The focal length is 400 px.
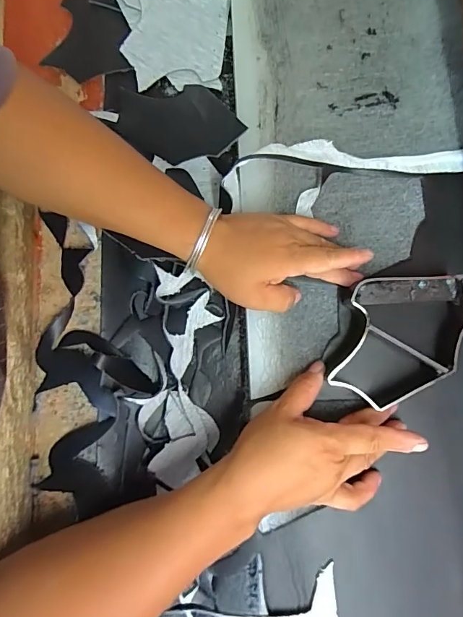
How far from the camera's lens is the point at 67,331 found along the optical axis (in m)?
0.396

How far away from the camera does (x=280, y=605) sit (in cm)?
36.9

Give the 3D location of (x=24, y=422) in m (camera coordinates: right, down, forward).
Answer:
(-0.177, 0.094, 0.380)

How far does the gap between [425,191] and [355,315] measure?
0.151 metres

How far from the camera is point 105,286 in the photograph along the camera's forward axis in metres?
0.402

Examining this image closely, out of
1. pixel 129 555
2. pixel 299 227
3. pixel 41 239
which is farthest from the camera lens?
pixel 41 239

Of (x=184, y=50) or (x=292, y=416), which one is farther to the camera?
(x=184, y=50)

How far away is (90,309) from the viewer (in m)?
0.399

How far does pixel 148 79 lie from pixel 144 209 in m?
0.197

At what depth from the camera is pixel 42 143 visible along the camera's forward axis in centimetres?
29.5

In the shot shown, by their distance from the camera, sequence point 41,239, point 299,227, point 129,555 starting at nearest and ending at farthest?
point 129,555 → point 299,227 → point 41,239

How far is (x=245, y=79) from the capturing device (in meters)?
0.386

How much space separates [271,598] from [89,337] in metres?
0.274

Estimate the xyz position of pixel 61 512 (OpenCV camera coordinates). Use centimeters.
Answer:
(-14.5, 17.2, 38.9)

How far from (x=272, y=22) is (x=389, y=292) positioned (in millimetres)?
312

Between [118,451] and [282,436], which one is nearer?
[282,436]

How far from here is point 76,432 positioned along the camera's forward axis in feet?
1.284

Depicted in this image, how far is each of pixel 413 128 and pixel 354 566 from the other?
421 mm

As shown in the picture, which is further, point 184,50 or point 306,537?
point 184,50

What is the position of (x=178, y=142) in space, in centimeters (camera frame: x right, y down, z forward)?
(-5.3, -17.0, 39.4)

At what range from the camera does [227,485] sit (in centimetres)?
31.9

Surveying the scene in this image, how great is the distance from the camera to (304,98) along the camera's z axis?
0.389 m

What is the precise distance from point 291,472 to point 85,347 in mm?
215
